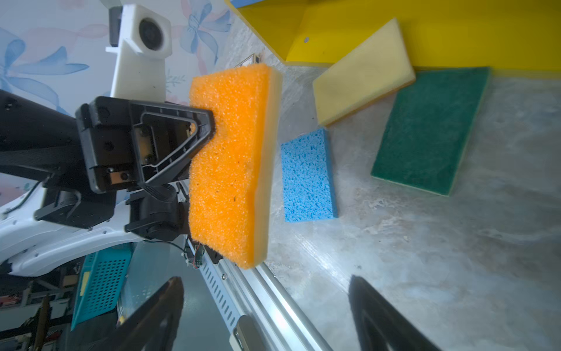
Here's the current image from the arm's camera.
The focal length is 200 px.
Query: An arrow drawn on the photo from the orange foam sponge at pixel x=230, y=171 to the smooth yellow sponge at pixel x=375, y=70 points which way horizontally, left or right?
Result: Right.
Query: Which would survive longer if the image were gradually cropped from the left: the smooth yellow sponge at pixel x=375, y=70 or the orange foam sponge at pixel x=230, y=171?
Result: The smooth yellow sponge.
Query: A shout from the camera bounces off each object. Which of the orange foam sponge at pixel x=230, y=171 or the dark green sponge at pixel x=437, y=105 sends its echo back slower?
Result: The dark green sponge.
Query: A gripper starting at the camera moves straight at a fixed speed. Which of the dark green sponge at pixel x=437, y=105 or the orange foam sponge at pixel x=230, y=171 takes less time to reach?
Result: The orange foam sponge.
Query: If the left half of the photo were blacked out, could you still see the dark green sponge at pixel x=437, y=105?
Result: Yes.
